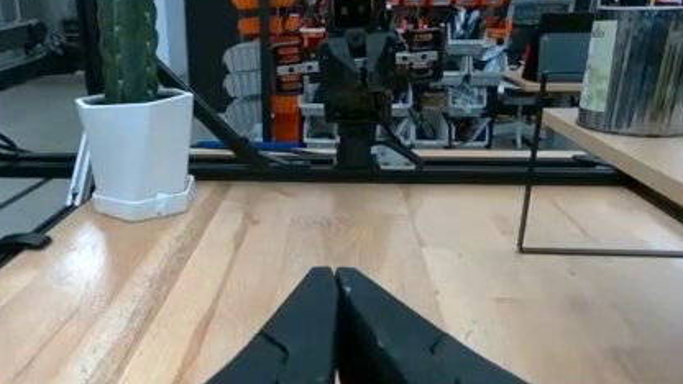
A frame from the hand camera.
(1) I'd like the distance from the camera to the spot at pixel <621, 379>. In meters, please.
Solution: Somewhere near 0.38 m.
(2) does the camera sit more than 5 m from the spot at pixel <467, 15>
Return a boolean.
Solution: false
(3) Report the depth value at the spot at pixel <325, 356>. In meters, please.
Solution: It's about 0.07 m away.
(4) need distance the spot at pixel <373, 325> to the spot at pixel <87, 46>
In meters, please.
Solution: I'd say 0.73 m.
